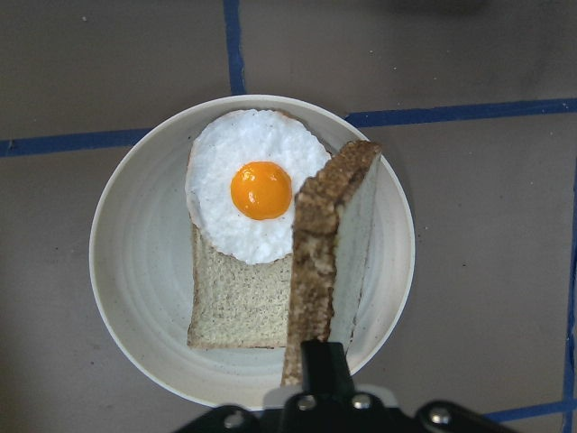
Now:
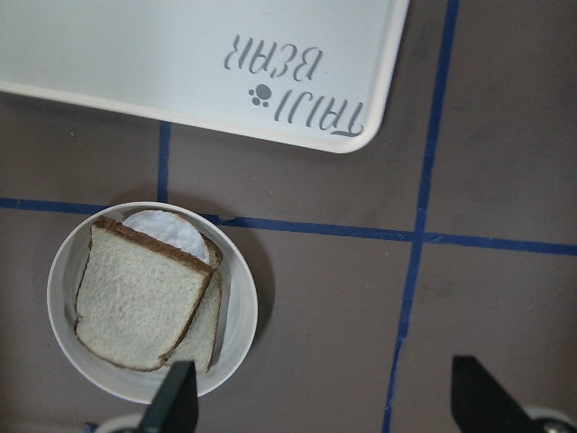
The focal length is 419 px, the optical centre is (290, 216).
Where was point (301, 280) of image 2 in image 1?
[447, 191]
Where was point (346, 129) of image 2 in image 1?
out of view
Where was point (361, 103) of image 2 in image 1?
out of view
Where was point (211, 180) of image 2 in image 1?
[309, 64]
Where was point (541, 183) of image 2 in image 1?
out of view
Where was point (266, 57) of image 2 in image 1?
out of view
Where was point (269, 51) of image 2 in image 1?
out of view
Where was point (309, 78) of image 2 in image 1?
out of view
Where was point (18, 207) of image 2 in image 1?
[11, 153]
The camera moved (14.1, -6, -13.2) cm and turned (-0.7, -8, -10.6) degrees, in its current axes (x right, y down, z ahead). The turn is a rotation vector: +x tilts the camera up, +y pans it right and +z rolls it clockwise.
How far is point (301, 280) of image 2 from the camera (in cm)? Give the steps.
In image 1: (447, 191)
Lens distortion: small
Without the rotation = (447, 191) rotated by (0.7, 8, 10.6) degrees = (520, 221)
Shift in x = 520 - 301 = 219 px
Pixels from centre = 520 - 290 = 230 px
Depth = (focal length * move right - pixels from centre * move ahead) / shift = (419 * 14.1 - 230 * (-13.2)) / 219 = (5907.9 - (-3036)) / 219 = 8943.9 / 219 = 40.8 cm
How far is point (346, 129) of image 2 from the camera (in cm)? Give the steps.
In image 1: out of view, so can't triangulate
Estimated depth ≈ 37.7 cm
